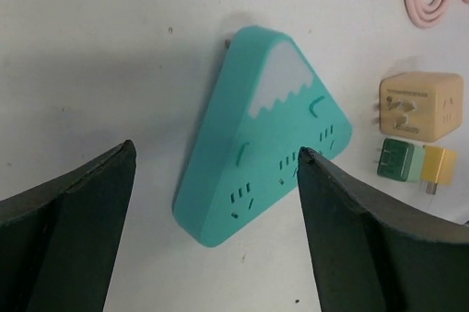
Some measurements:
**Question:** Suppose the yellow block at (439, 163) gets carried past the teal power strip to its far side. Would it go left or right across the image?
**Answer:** left

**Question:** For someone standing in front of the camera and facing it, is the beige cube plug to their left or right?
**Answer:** left

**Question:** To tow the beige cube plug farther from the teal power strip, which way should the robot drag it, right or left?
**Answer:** right

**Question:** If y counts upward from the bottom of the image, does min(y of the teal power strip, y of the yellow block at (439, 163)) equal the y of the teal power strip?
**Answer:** no

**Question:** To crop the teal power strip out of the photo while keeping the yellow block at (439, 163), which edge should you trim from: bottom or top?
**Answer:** top

